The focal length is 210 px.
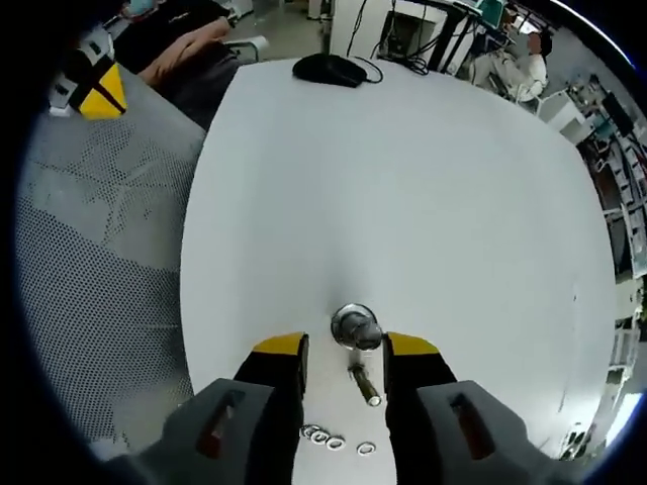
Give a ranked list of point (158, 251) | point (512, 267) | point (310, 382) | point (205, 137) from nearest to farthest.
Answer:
point (310, 382)
point (158, 251)
point (512, 267)
point (205, 137)

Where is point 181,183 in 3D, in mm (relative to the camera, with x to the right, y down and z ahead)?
(-195, -72, 209)

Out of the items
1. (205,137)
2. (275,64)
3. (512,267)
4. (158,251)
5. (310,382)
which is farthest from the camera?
(275,64)

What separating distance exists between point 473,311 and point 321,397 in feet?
0.572

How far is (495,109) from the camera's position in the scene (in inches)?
11.95

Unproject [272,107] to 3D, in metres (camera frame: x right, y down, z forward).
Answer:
(-0.087, -0.181, 0.239)

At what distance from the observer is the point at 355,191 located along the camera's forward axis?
0.210 m

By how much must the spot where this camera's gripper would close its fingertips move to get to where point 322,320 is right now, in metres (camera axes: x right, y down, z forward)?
(-0.023, 0.013, 0.046)

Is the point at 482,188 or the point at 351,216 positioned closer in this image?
the point at 351,216

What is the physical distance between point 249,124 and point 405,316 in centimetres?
28.4

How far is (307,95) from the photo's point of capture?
24.9cm

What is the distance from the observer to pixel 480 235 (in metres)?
0.209

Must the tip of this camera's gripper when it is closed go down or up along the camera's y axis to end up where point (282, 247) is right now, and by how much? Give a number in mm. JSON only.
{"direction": "up", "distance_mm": 50}

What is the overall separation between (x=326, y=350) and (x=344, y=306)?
42mm

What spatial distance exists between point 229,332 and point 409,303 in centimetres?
16.8

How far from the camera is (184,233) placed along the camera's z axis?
7.24 inches

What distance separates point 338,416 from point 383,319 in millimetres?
106

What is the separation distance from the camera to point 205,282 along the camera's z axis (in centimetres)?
17.4

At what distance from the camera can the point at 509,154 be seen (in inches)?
10.30

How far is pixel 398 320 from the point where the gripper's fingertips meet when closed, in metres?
0.070

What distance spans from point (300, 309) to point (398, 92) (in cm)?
33.5

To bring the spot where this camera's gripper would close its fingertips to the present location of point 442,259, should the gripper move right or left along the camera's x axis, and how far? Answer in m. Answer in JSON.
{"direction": "right", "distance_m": 0.095}

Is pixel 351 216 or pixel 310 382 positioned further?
pixel 351 216

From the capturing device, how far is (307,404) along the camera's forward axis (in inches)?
5.91

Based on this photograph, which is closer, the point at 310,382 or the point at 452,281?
the point at 310,382

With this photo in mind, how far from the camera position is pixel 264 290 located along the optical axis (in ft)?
0.581

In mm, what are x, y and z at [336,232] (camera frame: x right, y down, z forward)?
(-1, -7, 196)
